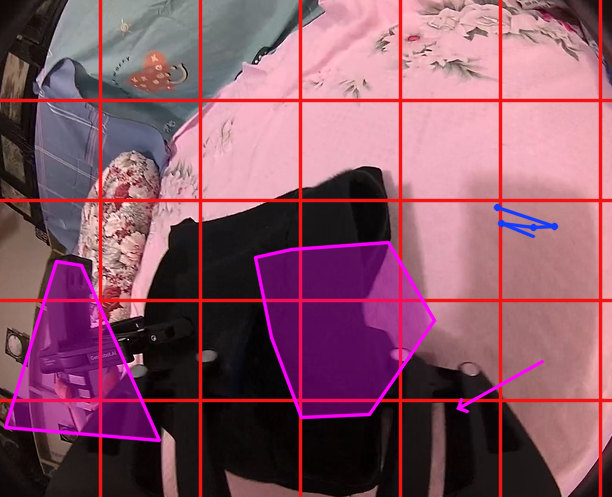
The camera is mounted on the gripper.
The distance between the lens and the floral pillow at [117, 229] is 47.2 centimetres.
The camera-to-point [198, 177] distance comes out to 38.3 centimetres.
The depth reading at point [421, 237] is 11.8 centimetres.
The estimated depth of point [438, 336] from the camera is 9.4 centimetres.
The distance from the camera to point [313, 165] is 20.1 centimetres.
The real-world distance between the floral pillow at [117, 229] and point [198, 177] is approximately 31.3 centimetres.
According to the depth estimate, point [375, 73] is 19.0 centimetres from the camera.
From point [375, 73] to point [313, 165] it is 12.4 centimetres.
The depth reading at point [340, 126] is 19.5 centimetres.
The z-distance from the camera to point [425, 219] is 12.0 centimetres.
